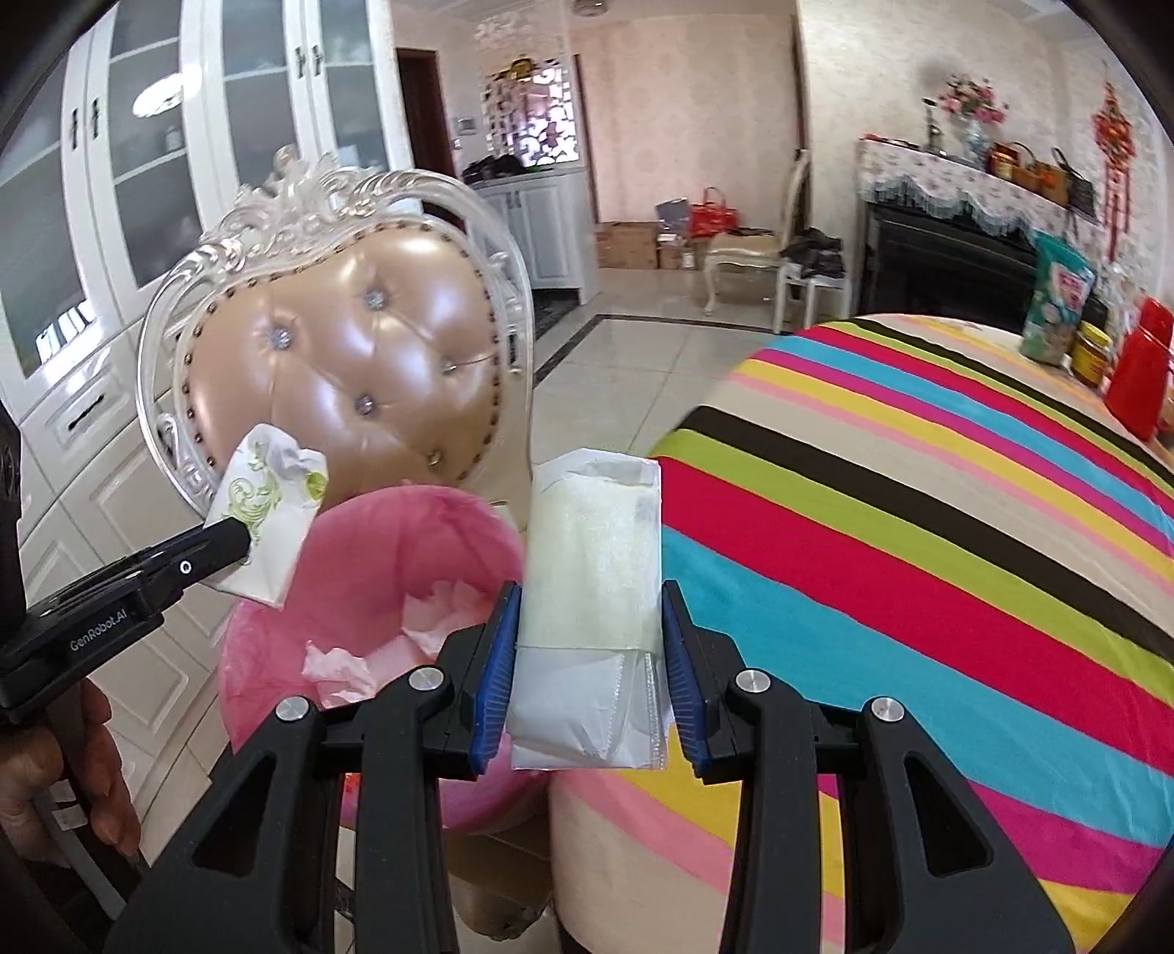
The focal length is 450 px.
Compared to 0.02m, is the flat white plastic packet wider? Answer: Yes
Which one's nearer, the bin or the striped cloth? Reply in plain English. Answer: Going with the striped cloth.
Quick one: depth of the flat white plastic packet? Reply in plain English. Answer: Somewhere near 0.115m.
